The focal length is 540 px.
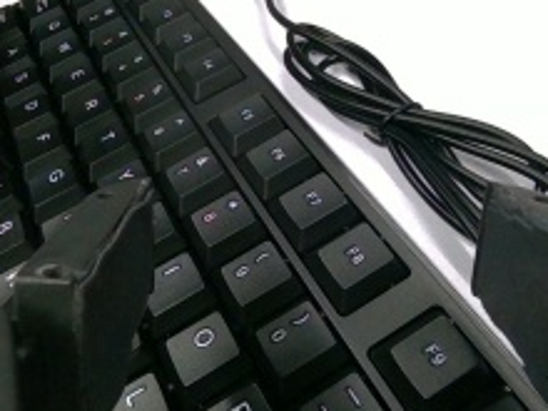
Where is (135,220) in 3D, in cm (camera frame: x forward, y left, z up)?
(8.2, 2.1, -0.2)

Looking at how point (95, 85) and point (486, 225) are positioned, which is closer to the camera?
point (486, 225)

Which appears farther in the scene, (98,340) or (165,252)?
(165,252)

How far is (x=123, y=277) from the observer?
0.256 feet

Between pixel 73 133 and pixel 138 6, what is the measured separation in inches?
2.50

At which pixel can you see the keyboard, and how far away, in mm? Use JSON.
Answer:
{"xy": [110, 125], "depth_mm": 171}

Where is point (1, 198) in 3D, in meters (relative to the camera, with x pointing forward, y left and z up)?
(0.163, 0.083, 0.002)

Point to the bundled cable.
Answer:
[407,133]

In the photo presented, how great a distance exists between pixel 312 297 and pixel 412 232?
4.2cm

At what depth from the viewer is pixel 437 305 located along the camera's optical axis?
0.122 metres

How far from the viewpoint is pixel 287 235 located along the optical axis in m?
0.139

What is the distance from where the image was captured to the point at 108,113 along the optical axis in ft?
0.575

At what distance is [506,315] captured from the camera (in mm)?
87

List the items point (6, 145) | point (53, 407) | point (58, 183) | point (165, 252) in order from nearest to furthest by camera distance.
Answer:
point (53, 407)
point (165, 252)
point (58, 183)
point (6, 145)

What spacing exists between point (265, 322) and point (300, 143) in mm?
52

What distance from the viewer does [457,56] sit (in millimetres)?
192

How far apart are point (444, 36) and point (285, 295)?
4.96 inches

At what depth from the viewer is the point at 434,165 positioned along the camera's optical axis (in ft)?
0.512

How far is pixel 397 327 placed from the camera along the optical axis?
121 mm
